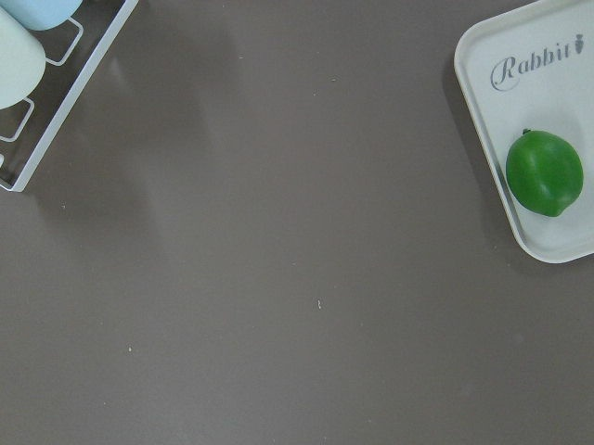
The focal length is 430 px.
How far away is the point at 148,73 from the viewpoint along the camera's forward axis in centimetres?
41.3

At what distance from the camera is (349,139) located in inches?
15.63

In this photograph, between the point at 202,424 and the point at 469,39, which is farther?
the point at 202,424

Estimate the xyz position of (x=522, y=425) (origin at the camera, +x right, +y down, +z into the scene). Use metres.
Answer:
(0.201, 0.179, 0.384)

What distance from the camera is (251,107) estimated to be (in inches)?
15.93

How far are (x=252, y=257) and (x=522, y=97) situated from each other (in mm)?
281

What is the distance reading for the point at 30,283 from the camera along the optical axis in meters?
0.423

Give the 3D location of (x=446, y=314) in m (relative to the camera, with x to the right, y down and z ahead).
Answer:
(0.135, 0.081, 0.390)

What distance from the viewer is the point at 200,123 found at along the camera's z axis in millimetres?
409

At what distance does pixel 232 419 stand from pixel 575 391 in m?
0.311

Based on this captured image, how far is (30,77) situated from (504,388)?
1.552 feet

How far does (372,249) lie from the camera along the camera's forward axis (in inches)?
15.56

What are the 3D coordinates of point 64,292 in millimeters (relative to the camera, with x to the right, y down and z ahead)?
(-227, 66, 420)

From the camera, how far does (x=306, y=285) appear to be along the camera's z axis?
1.313ft

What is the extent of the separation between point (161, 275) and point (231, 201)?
0.098 m

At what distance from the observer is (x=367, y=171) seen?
39.6 cm

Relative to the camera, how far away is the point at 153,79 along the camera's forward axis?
41.3cm

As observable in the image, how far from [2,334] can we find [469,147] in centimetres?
48.3

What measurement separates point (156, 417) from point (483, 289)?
32.8 cm
